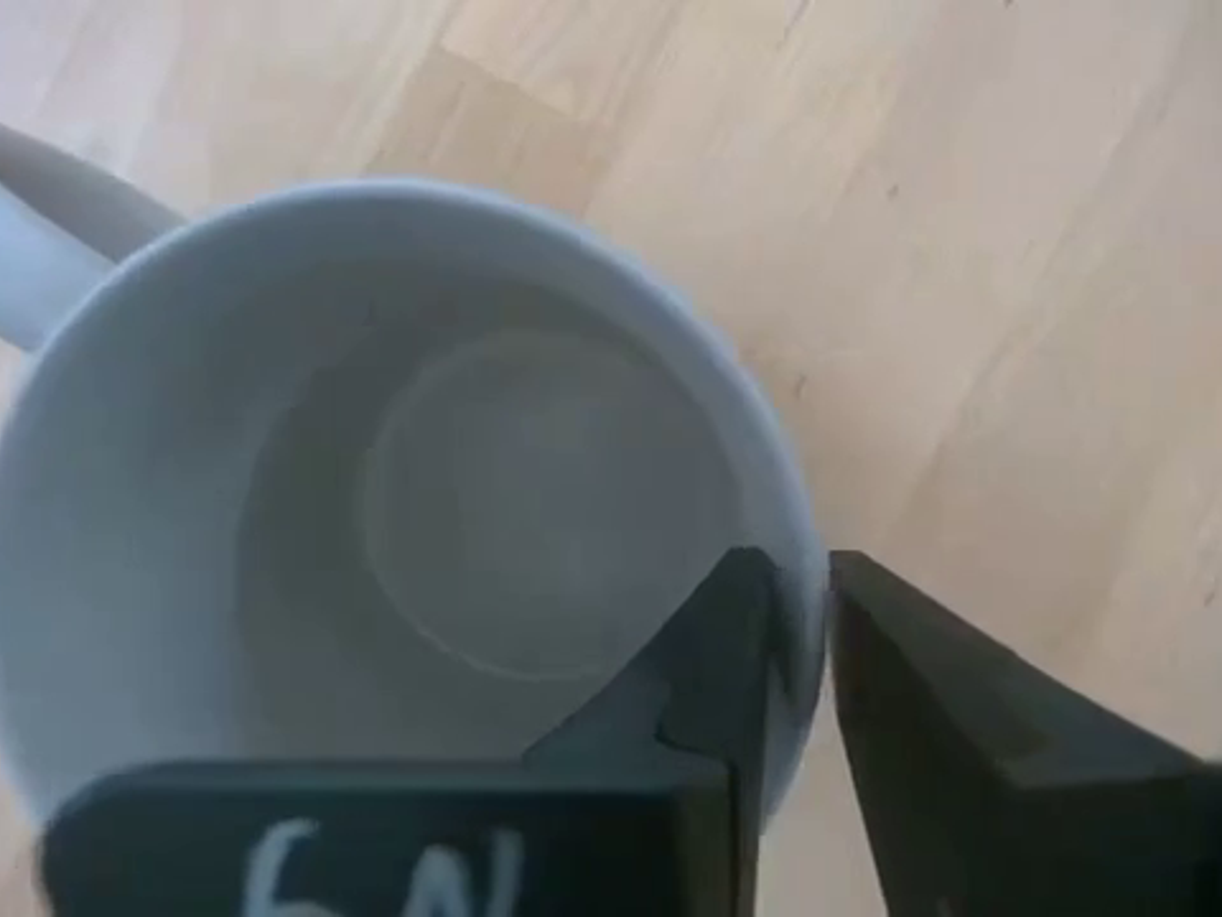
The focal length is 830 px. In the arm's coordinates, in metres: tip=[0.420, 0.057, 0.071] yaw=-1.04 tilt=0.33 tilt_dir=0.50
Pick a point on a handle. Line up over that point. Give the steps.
Handle: at (16, 253)
Spot straight below the gripper: (782, 599)
Error right in the image ~ -0.091 m
Error up in the image ~ 0.043 m
Image right, in the arm's axes = (cos(yaw), sin(yaw)) = (cos(-1.04), sin(-1.04)) = (0.506, -0.862)
Image up, in the arm's axes = (-sin(yaw), cos(yaw)) = (0.862, 0.506)
Move = error right * image right + error up * image up = -0.091 * (0.506, -0.862) + 0.043 * (0.862, 0.506) = (-0.009, 0.100) m
New position = tip + move = (0.420, 0.057) + (-0.009, 0.100) = (0.411, 0.157) m
Length of the move = sqrt((-0.009)**2 + 0.100**2) = 0.100 m
Lined up before the move (within 0.02 m)? 0.100 >= 0.02, so no
